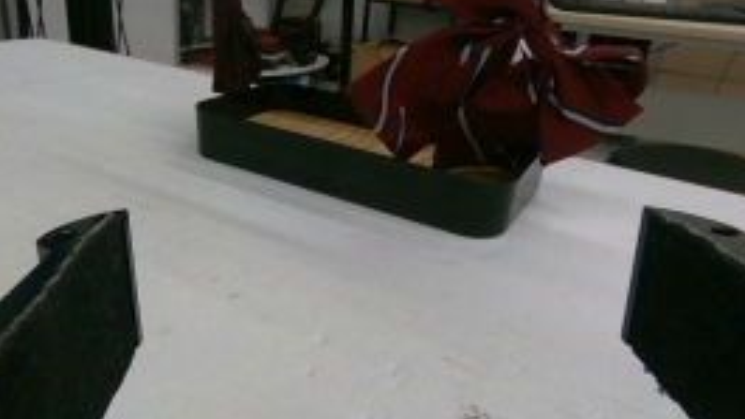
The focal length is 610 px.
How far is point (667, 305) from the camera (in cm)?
8.8
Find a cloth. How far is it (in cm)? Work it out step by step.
Pixel: (490, 91)
Endpoints: (398, 155), (551, 22)
Apparent size = sqrt((551 - 398)^2 + (155 - 22)^2) = 203 px
Physical size ≈ 9.5 cm
Distance from the camera = focal length * physical size / apparent size = 610 * 9.5 / 203 = 28.5 cm
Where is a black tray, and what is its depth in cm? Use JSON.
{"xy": [465, 203], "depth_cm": 29.4}
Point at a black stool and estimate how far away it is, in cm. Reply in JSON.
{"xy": [704, 167], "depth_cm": 110.1}
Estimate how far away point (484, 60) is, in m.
0.29
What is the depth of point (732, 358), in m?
0.08
